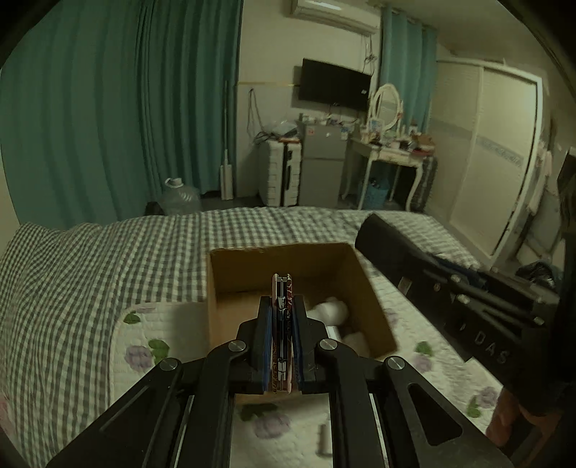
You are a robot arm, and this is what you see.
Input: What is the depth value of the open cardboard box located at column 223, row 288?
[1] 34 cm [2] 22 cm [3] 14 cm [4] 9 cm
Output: [1]
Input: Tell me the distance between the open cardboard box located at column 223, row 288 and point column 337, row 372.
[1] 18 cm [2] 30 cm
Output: [2]
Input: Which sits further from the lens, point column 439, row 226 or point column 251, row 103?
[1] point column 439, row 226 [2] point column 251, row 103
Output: [2]
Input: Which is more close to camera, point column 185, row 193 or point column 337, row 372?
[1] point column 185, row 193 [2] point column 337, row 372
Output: [2]
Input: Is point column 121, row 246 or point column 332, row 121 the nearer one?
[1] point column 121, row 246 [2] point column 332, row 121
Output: [1]
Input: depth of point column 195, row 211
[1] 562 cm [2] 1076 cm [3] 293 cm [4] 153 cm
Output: [4]
